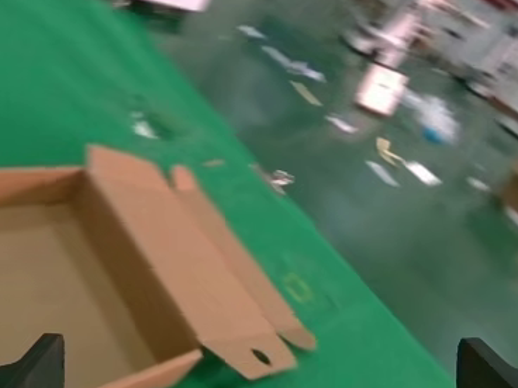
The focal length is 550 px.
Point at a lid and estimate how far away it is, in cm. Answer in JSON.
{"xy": [230, 325], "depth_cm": 57.1}
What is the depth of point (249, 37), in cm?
432.9
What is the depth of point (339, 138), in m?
3.559
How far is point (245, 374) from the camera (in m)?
0.510
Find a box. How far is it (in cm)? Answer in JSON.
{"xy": [95, 255], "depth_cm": 59.3}
